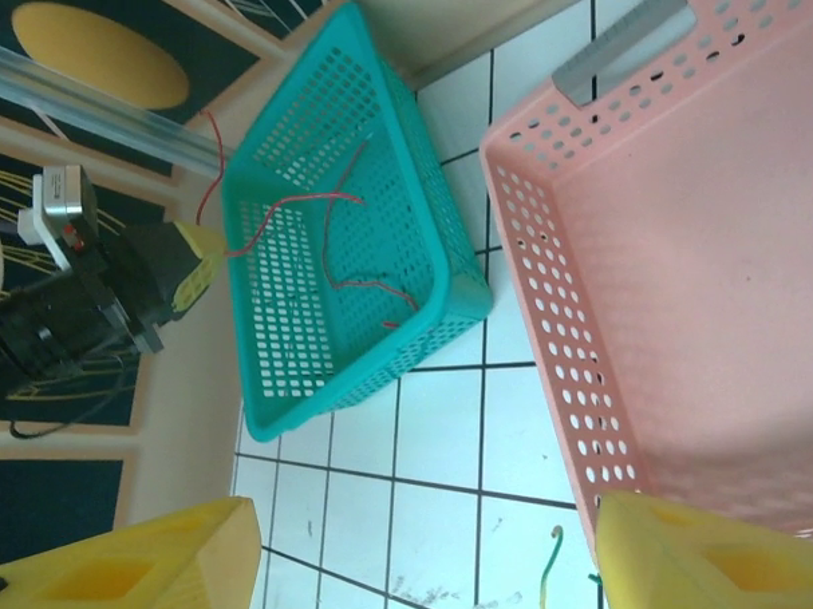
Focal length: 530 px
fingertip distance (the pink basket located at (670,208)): 12.7 inches.
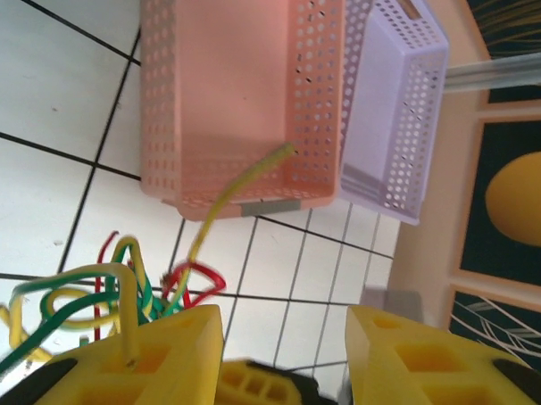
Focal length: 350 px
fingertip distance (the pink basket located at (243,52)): 14.3 inches.
